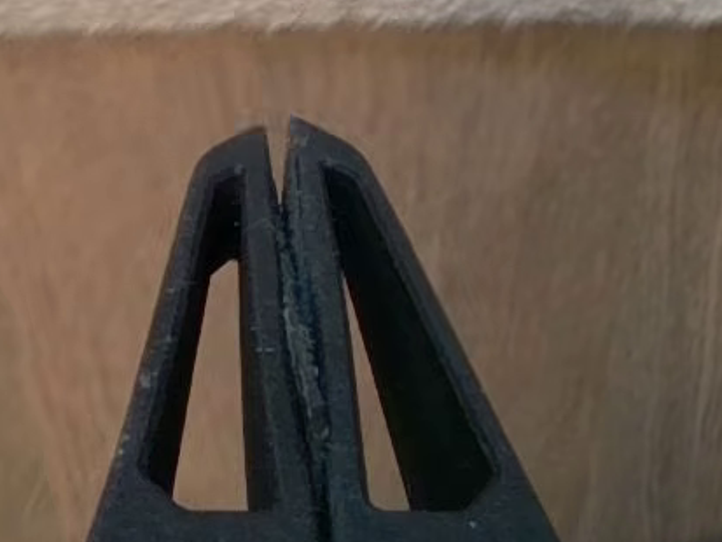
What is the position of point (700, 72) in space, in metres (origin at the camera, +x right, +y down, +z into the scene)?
(0.116, -0.070, 0.418)

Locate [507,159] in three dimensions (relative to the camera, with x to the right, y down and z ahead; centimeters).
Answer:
(5.3, -4.2, 43.5)

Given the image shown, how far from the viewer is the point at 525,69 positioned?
0.413 meters

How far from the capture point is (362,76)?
1.345ft

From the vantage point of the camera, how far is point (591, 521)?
1.846ft

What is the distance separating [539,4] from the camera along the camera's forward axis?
1.265ft

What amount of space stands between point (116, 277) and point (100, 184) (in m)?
0.046

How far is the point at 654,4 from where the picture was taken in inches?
15.11

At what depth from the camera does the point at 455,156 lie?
0.434 meters

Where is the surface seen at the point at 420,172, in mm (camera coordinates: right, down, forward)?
(21, -38, 438)

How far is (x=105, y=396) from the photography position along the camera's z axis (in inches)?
19.87

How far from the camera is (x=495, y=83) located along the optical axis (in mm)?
415

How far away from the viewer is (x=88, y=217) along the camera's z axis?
0.442 meters
